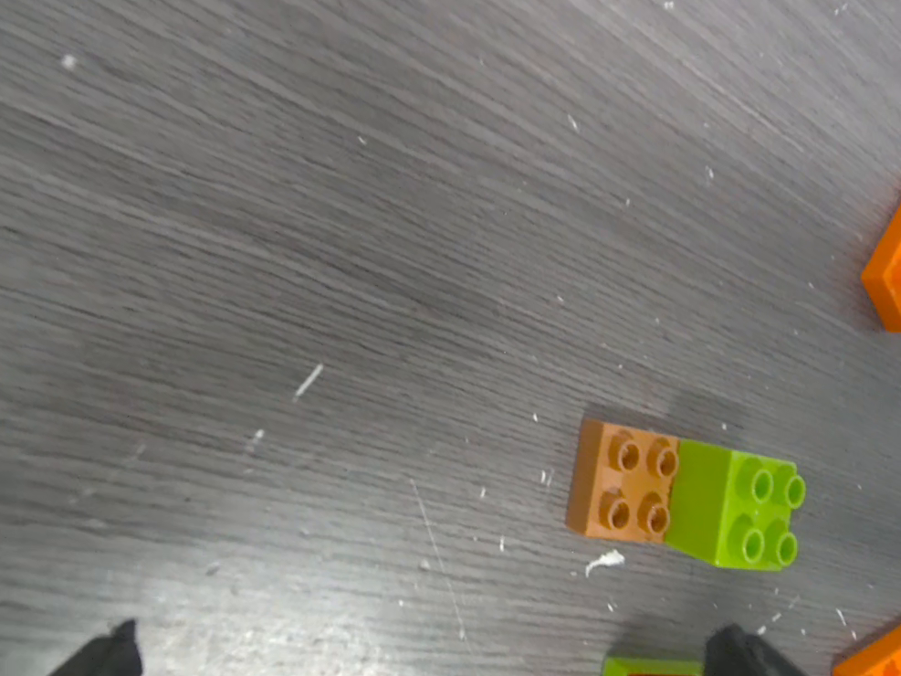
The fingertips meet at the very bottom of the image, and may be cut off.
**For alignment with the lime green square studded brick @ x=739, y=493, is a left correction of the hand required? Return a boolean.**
false

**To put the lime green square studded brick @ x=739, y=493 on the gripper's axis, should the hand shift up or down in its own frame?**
Down.

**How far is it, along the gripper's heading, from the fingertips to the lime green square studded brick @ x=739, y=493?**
About 7.7 cm.

